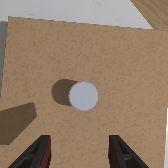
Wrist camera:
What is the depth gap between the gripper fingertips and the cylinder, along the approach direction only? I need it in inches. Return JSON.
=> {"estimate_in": 3.6}
